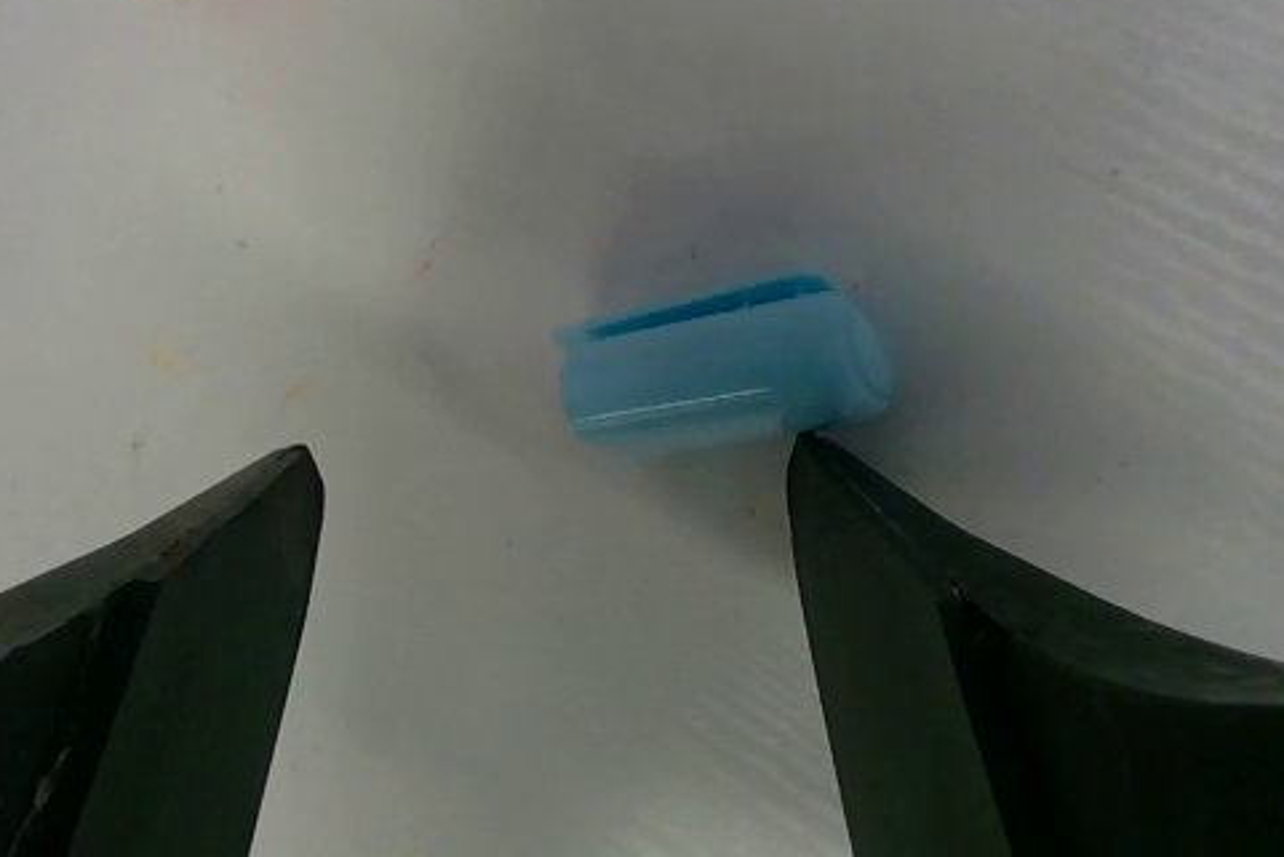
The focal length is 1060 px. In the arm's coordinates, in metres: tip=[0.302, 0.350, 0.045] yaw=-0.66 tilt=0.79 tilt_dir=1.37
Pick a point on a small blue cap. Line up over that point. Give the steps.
Small blue cap: at (778, 356)
Spot straight below the gripper: (573, 454)
Error right in the picture: about 0.030 m
Error up in the picture: about 0.017 m
Picture right, in the arm's axes = (cos(yaw), sin(yaw)) = (cos(-0.66), sin(-0.66)) = (0.790, -0.613)
Picture up, in the arm's axes = (-sin(yaw), cos(yaw)) = (0.613, 0.790)
Move = error right * picture right + error up * picture up = 0.030 * (0.790, -0.613) + 0.017 * (0.613, 0.790) = (0.034, -0.005) m
New position = tip + move = (0.302, 0.350) + (0.034, -0.005) = (0.336, 0.345) m
Length of the move = sqrt(0.034^2 + (-0.005)^2) = 0.034 m
Already lined up (within 0.02 m)? 0.034 >= 0.02, so no
